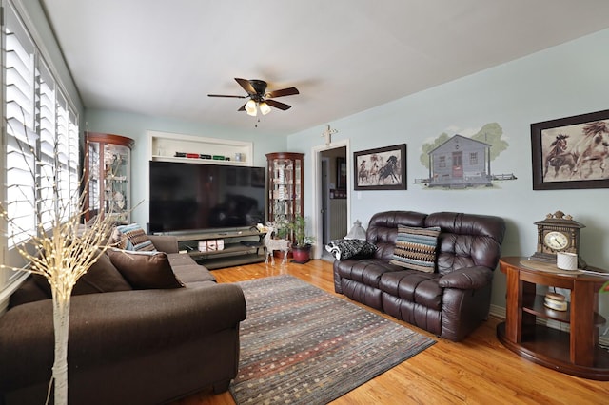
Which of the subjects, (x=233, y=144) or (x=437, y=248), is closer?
(x=437, y=248)

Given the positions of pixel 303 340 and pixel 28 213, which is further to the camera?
pixel 303 340

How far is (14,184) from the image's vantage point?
4.47 feet

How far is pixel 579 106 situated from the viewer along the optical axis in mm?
2289

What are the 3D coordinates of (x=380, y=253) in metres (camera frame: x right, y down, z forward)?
(0.92, 0.62, 3.30)

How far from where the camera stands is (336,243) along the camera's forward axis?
3.26m

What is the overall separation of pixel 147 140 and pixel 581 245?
5.47m

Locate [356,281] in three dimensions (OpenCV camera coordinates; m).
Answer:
(0.56, 0.86, 2.95)

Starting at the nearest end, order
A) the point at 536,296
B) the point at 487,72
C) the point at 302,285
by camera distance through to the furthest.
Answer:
the point at 536,296 → the point at 487,72 → the point at 302,285

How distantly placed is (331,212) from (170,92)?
383cm

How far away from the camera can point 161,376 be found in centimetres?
140

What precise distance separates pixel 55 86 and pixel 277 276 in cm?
319

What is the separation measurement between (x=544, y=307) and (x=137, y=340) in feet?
9.17

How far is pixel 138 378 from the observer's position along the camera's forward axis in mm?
1346

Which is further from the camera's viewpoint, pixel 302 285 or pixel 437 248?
pixel 302 285

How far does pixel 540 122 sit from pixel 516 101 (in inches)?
12.1

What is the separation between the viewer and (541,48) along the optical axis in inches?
95.3

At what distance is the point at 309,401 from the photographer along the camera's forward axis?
5.16 feet

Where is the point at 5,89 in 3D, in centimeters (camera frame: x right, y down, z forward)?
(-144, -54, 131)

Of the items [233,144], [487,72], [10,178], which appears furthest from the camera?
[233,144]

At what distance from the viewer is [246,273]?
4203 millimetres

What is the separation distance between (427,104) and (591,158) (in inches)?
64.4

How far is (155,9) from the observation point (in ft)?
6.23
